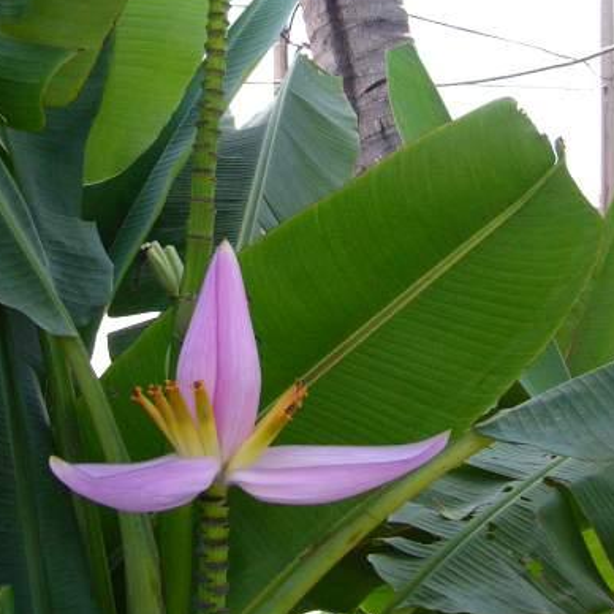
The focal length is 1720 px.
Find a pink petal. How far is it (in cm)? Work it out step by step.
Location: (329, 470)
Edges: (228, 481), (443, 447)
Apparent span = sqrt((443 - 228)**2 + (481 - 447)**2) = 218 px
True span ~ 13.9 cm
Distance from the camera = focal length * true span / apparent span = 1720 * 13.9 / 218 = 109.7 cm
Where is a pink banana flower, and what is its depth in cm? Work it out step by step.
Location: (231, 424)
Edges: (51, 459), (437, 453)
Apparent span = sqrt((437 - 51)**2 + (459 - 453)**2) = 386 px
True span ~ 25.0 cm
Distance from the camera = focal length * true span / apparent span = 1720 * 25.0 / 386 = 111.4 cm
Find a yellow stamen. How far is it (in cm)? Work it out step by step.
Location: (269, 426)
Edges: (233, 469), (304, 385)
Apparent span = sqrt((304 - 233)**2 + (469 - 385)**2) = 110 px
True span ~ 7.2 cm
Distance from the camera = focal length * true span / apparent span = 1720 * 7.2 / 110 = 112.6 cm
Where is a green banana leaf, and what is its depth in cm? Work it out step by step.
Location: (399, 306)
Edges: (233, 500), (551, 154)
Apparent span = sqrt((551 - 233)**2 + (500 - 154)**2) = 470 px
True span ~ 36.2 cm
Distance from the camera = focal length * true span / apparent span = 1720 * 36.2 / 470 = 132.5 cm
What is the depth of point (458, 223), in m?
1.288
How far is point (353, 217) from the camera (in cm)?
130.1
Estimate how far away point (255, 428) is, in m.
1.129
